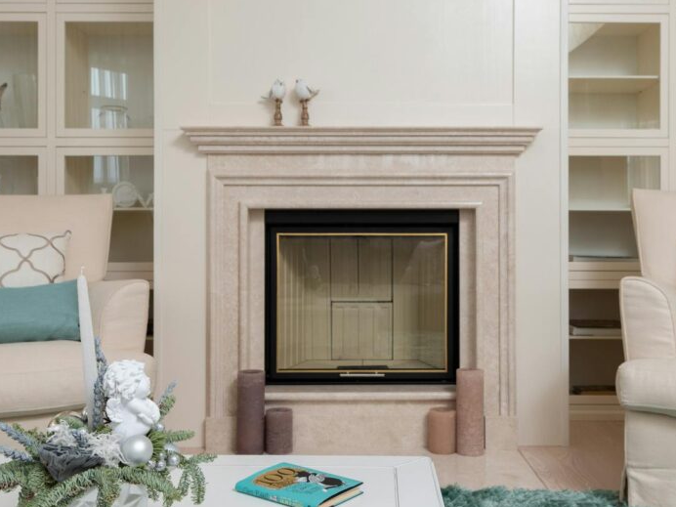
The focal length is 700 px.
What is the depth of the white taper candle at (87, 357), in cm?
95.3
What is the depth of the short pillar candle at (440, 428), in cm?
261.1
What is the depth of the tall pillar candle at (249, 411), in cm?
256.4
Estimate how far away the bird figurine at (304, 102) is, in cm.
269.5
